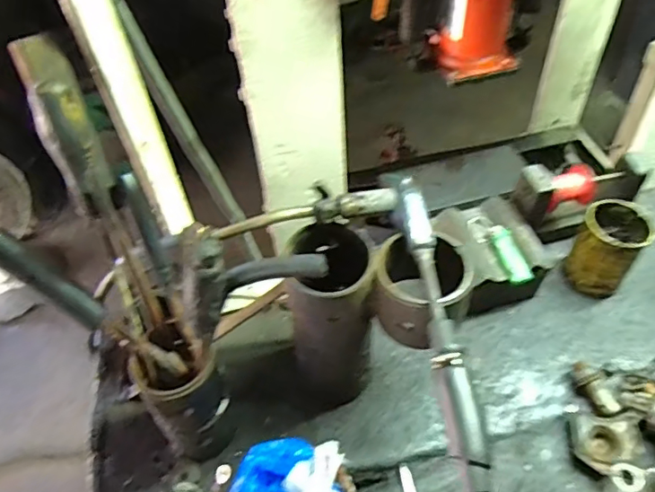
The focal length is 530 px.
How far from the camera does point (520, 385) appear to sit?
26.10 inches

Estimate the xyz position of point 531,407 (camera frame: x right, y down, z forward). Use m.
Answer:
(0.237, 0.185, 0.645)

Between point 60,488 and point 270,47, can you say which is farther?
point 60,488

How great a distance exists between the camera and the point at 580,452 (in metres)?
0.599

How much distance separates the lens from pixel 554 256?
29.79 inches

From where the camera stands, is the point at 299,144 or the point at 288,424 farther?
the point at 299,144

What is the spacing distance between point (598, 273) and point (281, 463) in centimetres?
45.3

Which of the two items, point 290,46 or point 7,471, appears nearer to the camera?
point 290,46

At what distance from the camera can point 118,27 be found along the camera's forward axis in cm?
40.5

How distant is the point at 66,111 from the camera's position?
37.1 cm

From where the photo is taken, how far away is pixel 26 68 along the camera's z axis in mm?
371

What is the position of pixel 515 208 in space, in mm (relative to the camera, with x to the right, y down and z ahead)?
(249, -52, 711)

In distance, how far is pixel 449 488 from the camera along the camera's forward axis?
1.972 ft

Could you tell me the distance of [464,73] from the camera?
0.845 m

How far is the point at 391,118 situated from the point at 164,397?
1.905m

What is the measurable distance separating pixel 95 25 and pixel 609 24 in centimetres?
106.9

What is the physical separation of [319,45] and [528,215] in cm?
34.3

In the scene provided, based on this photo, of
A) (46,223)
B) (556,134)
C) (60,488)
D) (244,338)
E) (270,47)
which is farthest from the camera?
(46,223)

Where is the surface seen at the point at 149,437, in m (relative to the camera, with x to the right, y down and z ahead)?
(-0.214, 0.226, 0.650)

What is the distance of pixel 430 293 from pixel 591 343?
331 mm

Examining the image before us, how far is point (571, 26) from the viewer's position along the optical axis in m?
1.069

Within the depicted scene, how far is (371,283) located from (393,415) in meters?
0.234

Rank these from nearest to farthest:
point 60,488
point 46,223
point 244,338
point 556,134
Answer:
1. point 244,338
2. point 556,134
3. point 60,488
4. point 46,223
